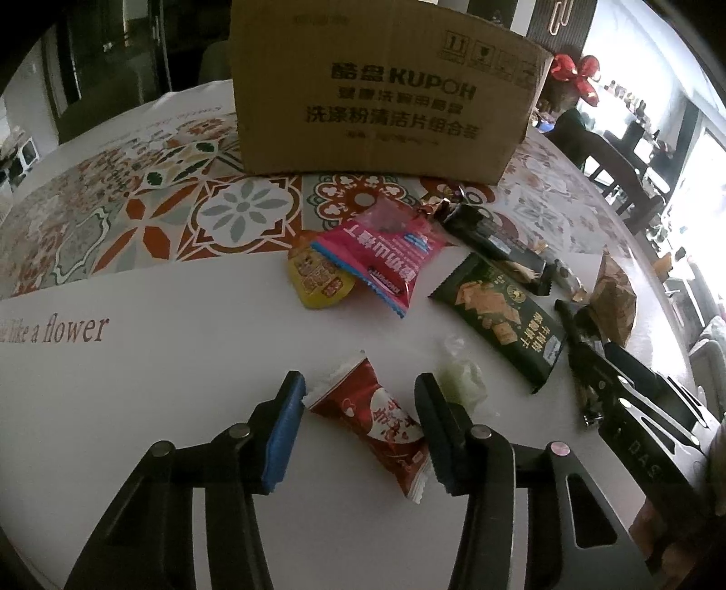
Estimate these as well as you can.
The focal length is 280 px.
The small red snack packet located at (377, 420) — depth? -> 0.101 metres
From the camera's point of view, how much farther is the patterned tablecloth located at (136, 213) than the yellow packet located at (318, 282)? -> 0.035 metres
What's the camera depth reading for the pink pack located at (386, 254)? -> 0.139 metres
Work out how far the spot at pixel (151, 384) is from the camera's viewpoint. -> 0.113 metres
